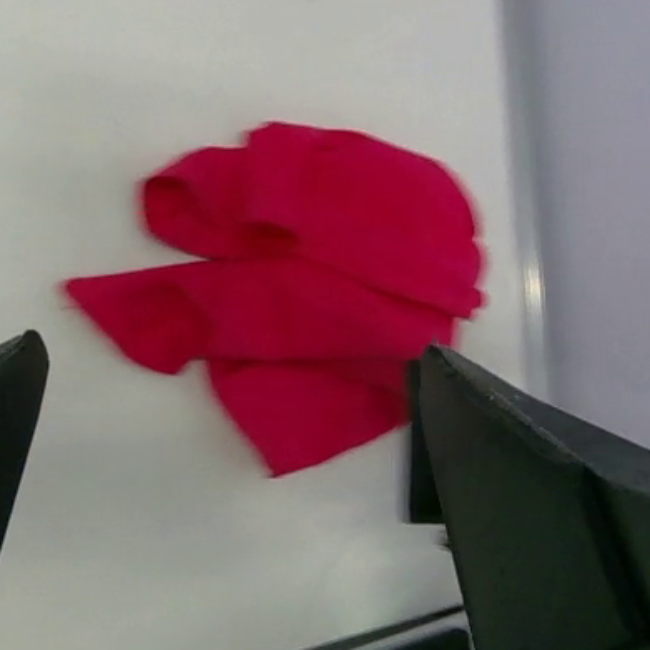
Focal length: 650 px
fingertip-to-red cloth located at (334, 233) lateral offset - Right: 2.4 in.
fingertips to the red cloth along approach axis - 10.1 in.
